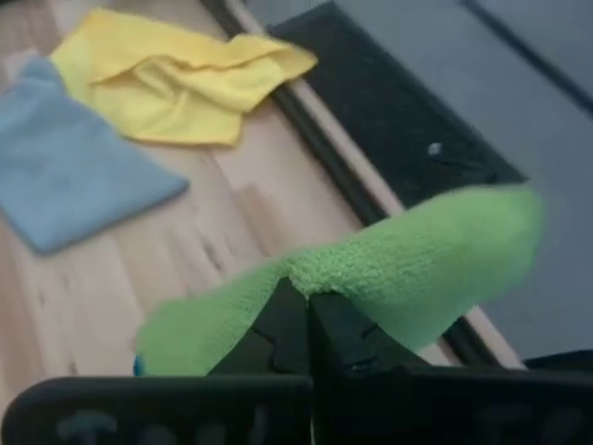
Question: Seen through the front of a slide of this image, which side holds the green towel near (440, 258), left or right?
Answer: right

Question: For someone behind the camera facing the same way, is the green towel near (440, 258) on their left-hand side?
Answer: no

